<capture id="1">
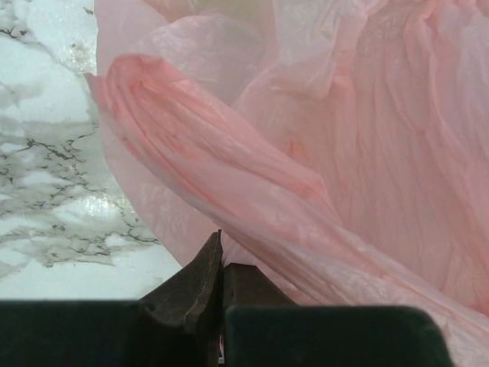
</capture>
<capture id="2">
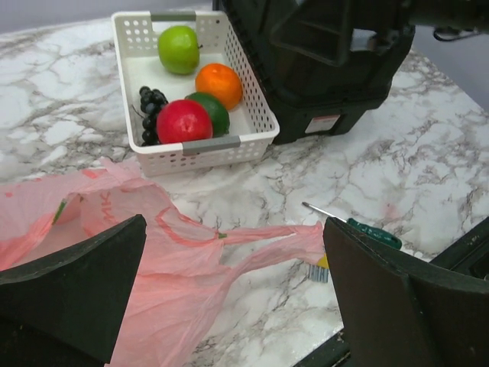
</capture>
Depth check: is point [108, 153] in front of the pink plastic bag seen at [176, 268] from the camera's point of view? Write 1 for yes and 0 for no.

0

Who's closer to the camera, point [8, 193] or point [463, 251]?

The nearer one is point [8, 193].

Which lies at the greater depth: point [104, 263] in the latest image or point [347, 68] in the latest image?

Point [347, 68] in the latest image, it's more distant.

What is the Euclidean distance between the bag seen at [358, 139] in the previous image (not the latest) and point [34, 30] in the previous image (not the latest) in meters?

roughly 0.217 m

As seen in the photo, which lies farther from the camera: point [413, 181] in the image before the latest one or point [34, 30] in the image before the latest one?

The farther one is point [413, 181] in the image before the latest one.

